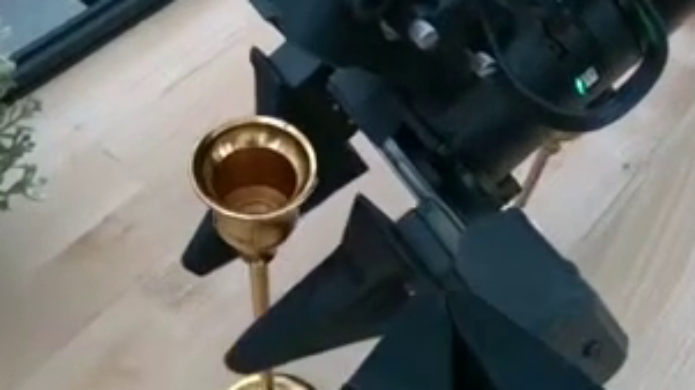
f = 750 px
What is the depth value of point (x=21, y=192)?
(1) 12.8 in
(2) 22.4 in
(1)
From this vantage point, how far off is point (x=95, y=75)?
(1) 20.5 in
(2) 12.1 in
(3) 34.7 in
(1)
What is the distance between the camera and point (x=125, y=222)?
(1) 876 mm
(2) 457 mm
(2)
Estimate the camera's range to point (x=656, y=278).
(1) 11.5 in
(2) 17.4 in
(1)
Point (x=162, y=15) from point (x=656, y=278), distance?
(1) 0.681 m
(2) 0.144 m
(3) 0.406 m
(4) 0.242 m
(3)
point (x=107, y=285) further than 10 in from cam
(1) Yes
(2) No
(1)
